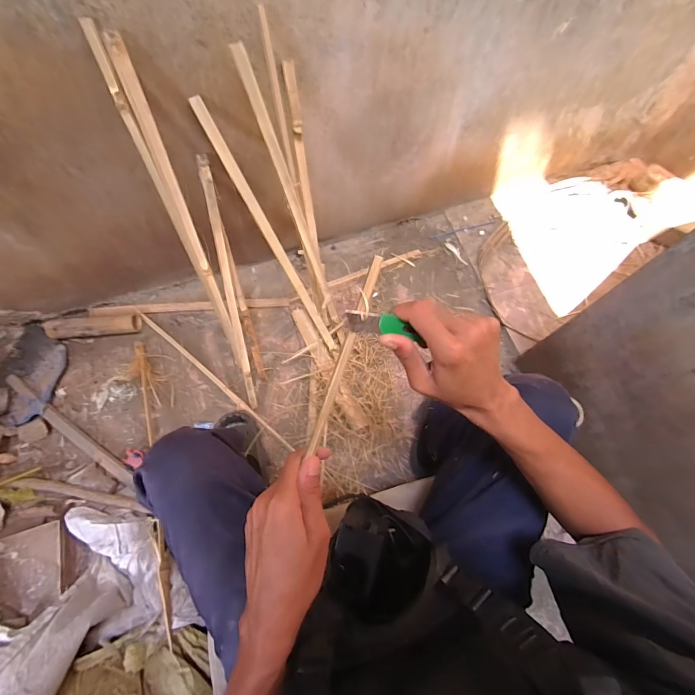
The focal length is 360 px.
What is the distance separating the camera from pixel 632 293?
61.0 cm

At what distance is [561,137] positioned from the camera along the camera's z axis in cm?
110.8

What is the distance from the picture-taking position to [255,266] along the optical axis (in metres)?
1.191

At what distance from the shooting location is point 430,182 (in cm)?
109.6

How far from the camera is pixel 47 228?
83.9cm

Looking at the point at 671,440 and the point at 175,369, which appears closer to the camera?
the point at 671,440

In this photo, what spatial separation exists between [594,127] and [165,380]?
1498 millimetres

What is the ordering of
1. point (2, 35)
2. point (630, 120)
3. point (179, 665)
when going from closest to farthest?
point (2, 35)
point (179, 665)
point (630, 120)

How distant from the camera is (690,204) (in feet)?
3.560

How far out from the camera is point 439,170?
1.063 m

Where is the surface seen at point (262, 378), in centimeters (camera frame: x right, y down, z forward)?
(-24.1, 8.8, 103.3)

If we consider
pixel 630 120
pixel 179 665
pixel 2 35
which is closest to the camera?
pixel 2 35

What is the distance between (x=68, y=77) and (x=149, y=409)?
747 mm

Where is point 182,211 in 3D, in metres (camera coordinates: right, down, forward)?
(-0.342, -0.282, 0.755)

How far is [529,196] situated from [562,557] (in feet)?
4.000

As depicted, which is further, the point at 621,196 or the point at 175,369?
the point at 621,196

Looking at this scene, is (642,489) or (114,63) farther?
(642,489)

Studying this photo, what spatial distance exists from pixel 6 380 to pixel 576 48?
169.8 cm

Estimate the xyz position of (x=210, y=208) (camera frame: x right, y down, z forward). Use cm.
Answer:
(-31.5, -31.8, 83.3)

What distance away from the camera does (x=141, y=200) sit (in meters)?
0.846

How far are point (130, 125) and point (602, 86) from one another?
3.837ft

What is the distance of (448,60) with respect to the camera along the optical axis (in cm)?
79.1

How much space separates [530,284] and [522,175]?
0.379 meters
